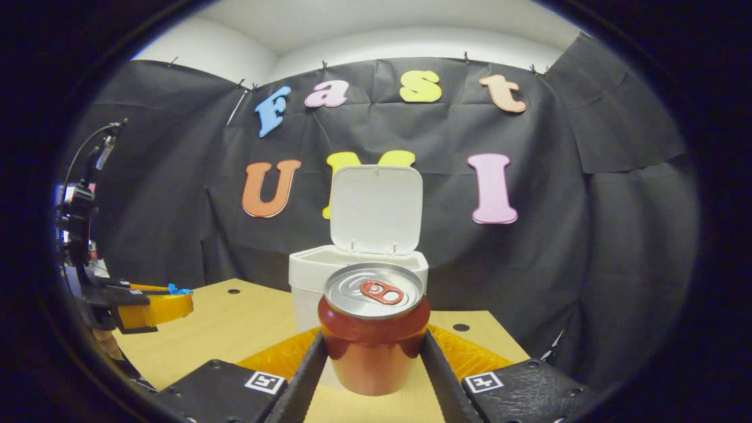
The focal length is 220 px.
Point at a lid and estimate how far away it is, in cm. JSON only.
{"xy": [374, 190], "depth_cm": 43.6}
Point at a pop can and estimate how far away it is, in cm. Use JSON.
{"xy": [374, 307], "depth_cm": 9.8}
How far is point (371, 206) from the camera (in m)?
0.442
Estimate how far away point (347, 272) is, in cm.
12.3
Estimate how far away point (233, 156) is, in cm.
89.6
